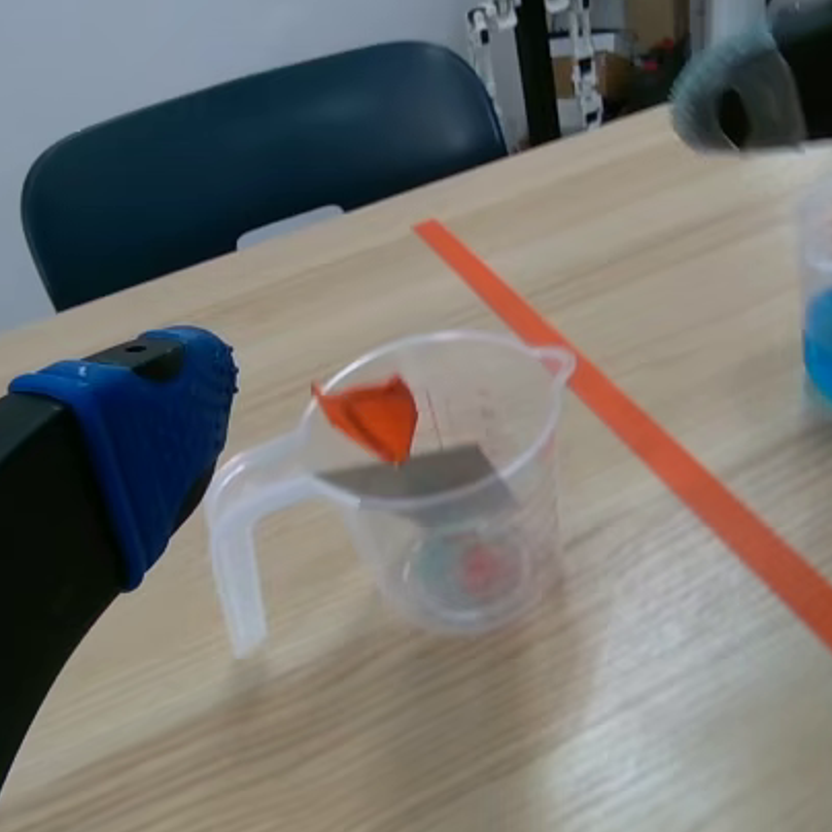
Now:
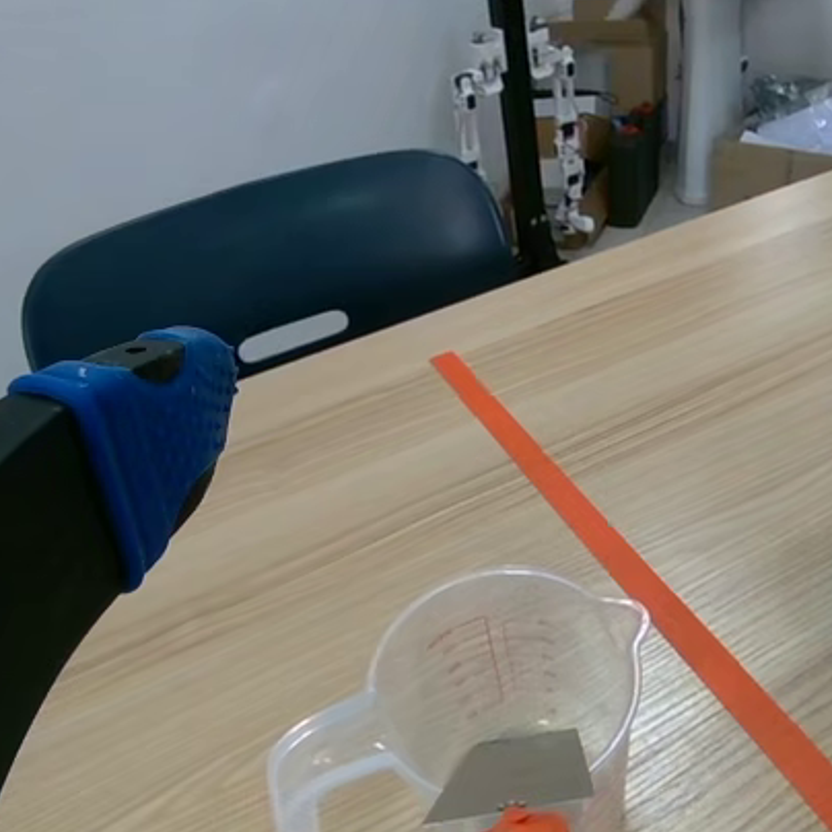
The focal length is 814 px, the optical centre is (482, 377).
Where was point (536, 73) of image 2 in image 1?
[551, 5]
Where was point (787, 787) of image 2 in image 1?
[725, 551]
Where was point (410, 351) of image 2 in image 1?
[395, 221]
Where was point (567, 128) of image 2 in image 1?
[584, 64]
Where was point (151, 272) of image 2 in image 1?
[146, 163]
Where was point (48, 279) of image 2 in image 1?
[48, 168]
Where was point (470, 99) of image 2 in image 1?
[483, 34]
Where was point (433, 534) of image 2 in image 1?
hidden
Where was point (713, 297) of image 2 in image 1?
[697, 160]
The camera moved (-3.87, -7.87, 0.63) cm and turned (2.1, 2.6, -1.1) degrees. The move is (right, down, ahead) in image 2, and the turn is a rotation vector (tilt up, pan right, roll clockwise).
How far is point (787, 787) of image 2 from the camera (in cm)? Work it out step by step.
In image 1: (725, 551)
Lens distortion: small
With the camera's turn undone = (725, 551) rotated by (-2.1, -2.6, 1.1) degrees = (684, 584)
Shift in y = 584 − 787 = -203 px
Pixels from centre = 584 − 377 = 207 px
Depth = (focal length × move down − pixels from centre × move ahead) / shift = (814 × (-7.87) − 207 × 0.63) / (-203) = (-6406.18 − 130.41) / (-203) = -6536.59 / (-203) = 32.2 cm
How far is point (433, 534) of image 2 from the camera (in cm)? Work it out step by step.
In image 1: hidden, so can't triangulate
Estimated depth ≈ 45.0 cm
